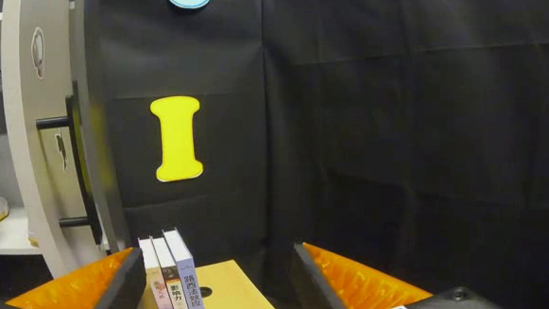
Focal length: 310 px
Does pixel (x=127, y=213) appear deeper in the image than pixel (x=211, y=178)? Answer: no
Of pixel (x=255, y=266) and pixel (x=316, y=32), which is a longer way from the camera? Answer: pixel (x=255, y=266)
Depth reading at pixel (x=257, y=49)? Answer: 114.9 cm
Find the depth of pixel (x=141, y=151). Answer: 97.9 cm
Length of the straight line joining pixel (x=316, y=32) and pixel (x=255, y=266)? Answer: 113.5 cm
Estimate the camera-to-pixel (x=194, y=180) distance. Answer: 109.9 cm
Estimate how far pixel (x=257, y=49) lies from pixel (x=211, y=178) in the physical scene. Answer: 60.5 cm
